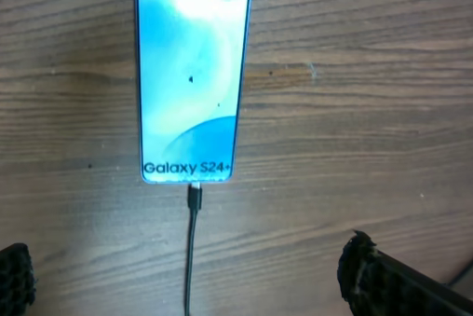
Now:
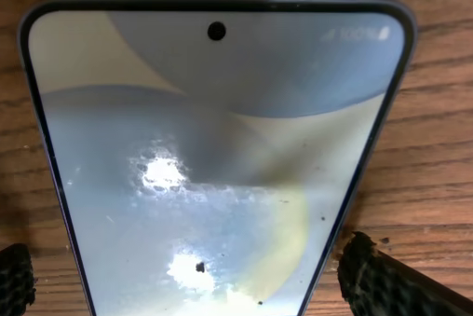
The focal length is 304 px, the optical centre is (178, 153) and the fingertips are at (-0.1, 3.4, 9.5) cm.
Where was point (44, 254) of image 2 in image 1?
[120, 83]
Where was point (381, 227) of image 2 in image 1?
[267, 65]
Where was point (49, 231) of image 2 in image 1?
[127, 67]
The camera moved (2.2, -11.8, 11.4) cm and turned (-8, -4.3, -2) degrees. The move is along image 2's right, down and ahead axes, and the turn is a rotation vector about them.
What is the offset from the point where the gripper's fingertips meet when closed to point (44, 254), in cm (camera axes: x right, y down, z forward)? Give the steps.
Same point in image 1: (120, 83)
Lens distortion: small
Corrected for the turn = (120, 83) rotated by (8, 4.3, 2) degrees = (145, 36)
Disparity in y = 36 - 254 = -218 px
Pixels from centre = 36 - 153 = -117 px
Depth = (focal length · move down - pixels from centre · move ahead) / disparity = (304 · (-11.8) - (-117) · 11.4) / (-218) = (-3587.2 - (-1333.8)) / (-218) = -2253.4 / (-218) = 10.3 cm
Right of the camera = (x - centre x) · depth / focal length = (44 - 178) · 10.3 / 304 = -4.5 cm
Down from the camera = (y - centre y) · depth / focal length = (254 - 153) · 10.3 / 304 = 3.4 cm
From the fingertips = (right, down, depth) - fingertips = (-4.5, 3.4, 10.3) - (-0.1, 3.4, 9.5) = (-4.4, 0.0, 0.8) cm
Between the fingers? maybe
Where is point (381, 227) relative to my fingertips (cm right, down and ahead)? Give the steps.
Same point in image 1: (267, 65)
Lens distortion: small
Corrected for the turn = (267, 65) rotated by (8, 4.3, 2) degrees = (302, 18)
Disparity in y = 18 - 227 = -209 px
Pixels from centre = 18 - 153 = -135 px
Depth = (focal length · move down - pixels from centre · move ahead) / disparity = (304 · (-11.8) - (-135) · 11.4) / (-209) = (-3587.2 - (-1539)) / (-209) = -2048.2 / (-209) = 9.8 cm
Right of the camera = (x - centre x) · depth / focal length = (381 - 178) · 9.8 / 304 = 6.5 cm
Down from the camera = (y - centre y) · depth / focal length = (227 - 153) · 9.8 / 304 = 2.4 cm
From the fingertips = (right, down, depth) - fingertips = (6.5, 2.4, 9.8) - (-0.1, 3.4, 9.5) = (6.6, -1.0, 0.3) cm
Between the fingers? no
